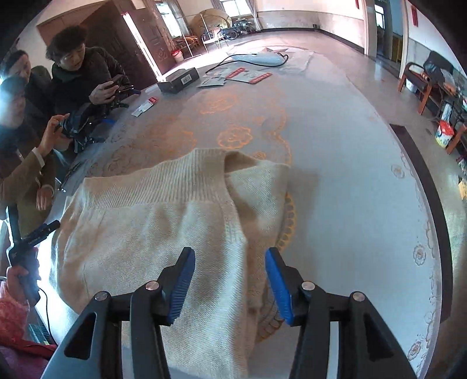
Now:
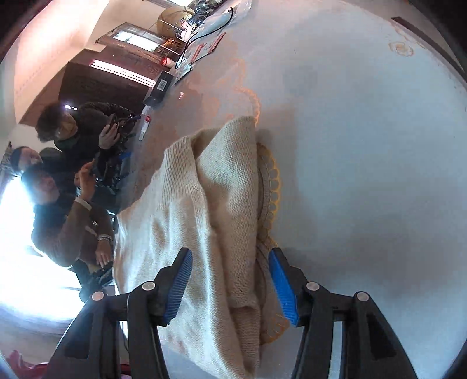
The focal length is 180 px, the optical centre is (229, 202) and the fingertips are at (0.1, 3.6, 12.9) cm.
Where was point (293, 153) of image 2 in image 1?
[309, 207]
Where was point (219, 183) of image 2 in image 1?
[249, 205]
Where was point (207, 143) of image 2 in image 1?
[242, 166]
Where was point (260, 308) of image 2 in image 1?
[259, 310]
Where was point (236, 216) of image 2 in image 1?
[266, 236]
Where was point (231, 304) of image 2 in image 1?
[247, 304]
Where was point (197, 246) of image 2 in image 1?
[222, 250]
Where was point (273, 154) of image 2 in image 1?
[293, 201]
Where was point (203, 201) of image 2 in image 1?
[235, 214]
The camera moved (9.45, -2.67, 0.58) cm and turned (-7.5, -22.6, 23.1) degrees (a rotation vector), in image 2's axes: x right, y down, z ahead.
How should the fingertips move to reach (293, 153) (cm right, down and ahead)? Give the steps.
In image 1: (309, 207)
Lens distortion: small
Without the rotation = (309, 207) rotated by (7.5, 22.6, -23.1) degrees = (408, 121)
Parallax in x = 408 - 293 = 115 px
Pixels from centre = 408 - 229 = 179 px
Depth = (focal length · move right - pixels from centre · move ahead) / parallax = (180 · 9.45 - 179 · 0.58) / 115 = (1701 - 103.82) / 115 = 1597.18 / 115 = 13.9 cm
Right of the camera ≈ 5.3 cm
Down from the camera ≈ -4.1 cm
Offset = (right, down, depth) - fingertips = (5.3, -4.1, 13.9) - (0.1, 3.6, 12.9) = (5.2, -7.7, 1.0) cm
Between the fingers? no
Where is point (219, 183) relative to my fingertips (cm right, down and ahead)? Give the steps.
In image 1: (249, 205)
Lens distortion: small
Without the rotation = (249, 205) rotated by (7.5, 22.6, -23.1) degrees = (321, 156)
Parallax in x = 321 - 219 = 102 px
Pixels from centre = 321 - 229 = 92 px
Depth = (focal length · move right - pixels from centre · move ahead) / parallax = (180 · 9.45 - 92 · 0.58) / 102 = (1701 - 53.36) / 102 = 1647.64 / 102 = 16.2 cm
Right of the camera = (x - centre x) · depth / focal length = (219 - 229) · 16.2 / 180 = -0.9 cm
Down from the camera = (y - centre y) · depth / focal length = (183 - 202) · 16.2 / 180 = -1.7 cm
Offset = (right, down, depth) - fingertips = (-0.9, -1.7, 16.2) - (0.1, 3.6, 12.9) = (-1.0, -5.3, 3.3) cm
Between the fingers? no
